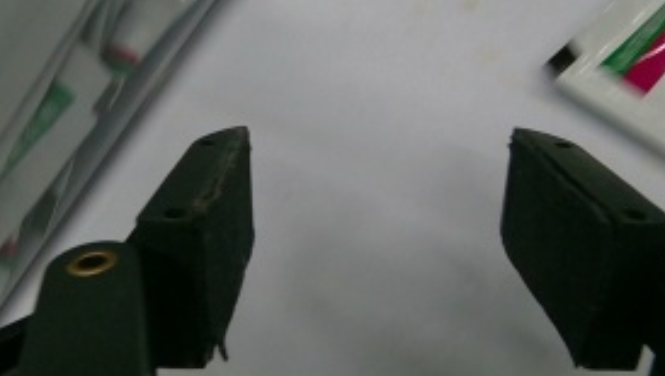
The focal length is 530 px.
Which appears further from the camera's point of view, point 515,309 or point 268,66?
point 268,66

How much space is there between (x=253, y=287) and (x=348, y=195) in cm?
3.1

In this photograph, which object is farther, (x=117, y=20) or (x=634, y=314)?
(x=117, y=20)

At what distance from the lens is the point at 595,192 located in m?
0.07

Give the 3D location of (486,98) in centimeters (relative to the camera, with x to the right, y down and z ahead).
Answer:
(4.2, -2.4, 14.1)

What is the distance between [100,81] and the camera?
12.6 cm

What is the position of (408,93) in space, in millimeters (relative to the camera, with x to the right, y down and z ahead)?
(21, -26, 144)

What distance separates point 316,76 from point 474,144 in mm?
48

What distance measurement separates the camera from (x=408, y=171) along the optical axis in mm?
133

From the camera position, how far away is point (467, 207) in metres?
0.13

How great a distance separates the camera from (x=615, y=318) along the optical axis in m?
0.07

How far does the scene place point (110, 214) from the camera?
0.440ft

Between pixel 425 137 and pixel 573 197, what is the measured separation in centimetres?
6.3

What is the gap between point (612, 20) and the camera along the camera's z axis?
0.484ft

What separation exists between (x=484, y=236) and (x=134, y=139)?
0.311ft

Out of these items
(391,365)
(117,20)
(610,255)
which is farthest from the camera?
(117,20)

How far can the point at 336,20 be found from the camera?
159 mm

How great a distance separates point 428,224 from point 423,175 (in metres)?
0.01

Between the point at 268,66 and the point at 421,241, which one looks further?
the point at 268,66

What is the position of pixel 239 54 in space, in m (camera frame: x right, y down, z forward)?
(-0.028, -0.040, 0.155)

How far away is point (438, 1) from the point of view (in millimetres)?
159

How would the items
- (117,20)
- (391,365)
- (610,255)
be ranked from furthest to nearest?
1. (117,20)
2. (391,365)
3. (610,255)

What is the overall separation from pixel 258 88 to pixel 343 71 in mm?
25
